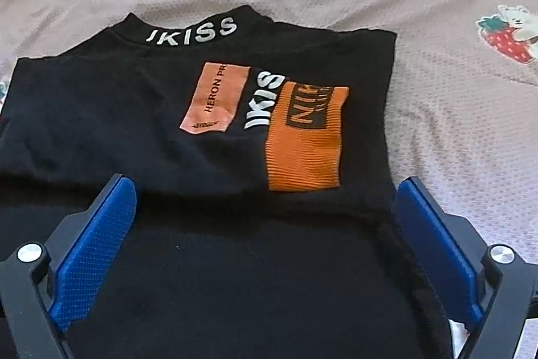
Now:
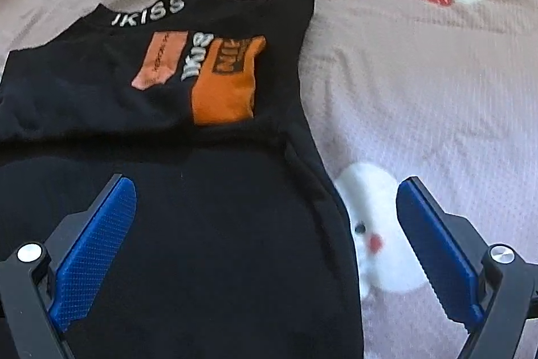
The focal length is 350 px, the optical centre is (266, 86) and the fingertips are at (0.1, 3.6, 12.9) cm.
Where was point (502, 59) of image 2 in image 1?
out of view
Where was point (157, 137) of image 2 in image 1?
[219, 203]
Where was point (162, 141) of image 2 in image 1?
[225, 209]
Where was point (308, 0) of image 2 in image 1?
[389, 41]
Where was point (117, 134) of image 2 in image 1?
[166, 194]
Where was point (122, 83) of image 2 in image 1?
[167, 123]
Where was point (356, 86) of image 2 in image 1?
[445, 151]
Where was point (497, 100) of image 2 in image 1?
out of view
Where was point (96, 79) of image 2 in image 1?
[131, 112]
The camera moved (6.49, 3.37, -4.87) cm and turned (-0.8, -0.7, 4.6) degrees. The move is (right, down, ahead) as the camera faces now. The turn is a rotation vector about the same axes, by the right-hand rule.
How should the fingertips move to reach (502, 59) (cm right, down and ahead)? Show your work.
Match in image 1: out of view, so can't triangulate
Depth ≈ 25.8 cm
Right of the camera ≈ 20.9 cm
Down from the camera ≈ -2.4 cm
From the fingertips = (right, down, depth) - fingertips = (20.9, -2.4, 25.8) - (0.1, 3.6, 12.9) = (20.8, -6.0, 12.9) cm
Is that point where the fingertips would close? no
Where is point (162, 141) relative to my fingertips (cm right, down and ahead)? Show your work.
Match in image 1: (225, 209)
Lens distortion: small
Corrected for the turn = (225, 209) rotated by (0.8, 0.7, -4.6) degrees = (239, 206)
Parallax in x = 239 - 162 = 77 px
Pixels from centre = 239 - 266 = -27 px
Depth = (focal length · move right - pixels from centre · move ahead) / parallax = (350 · 6.49 - (-27) · (-4.87)) / 77 = (2271.5 - 131.49) / 77 = 2140.01 / 77 = 27.8 cm
Right of the camera ≈ -8.6 cm
Down from the camera ≈ 4.6 cm
From the fingertips = (right, down, depth) - fingertips = (-8.6, 4.6, 27.8) - (0.1, 3.6, 12.9) = (-8.7, 1.0, 14.9) cm
Is that point where the fingertips would close? no
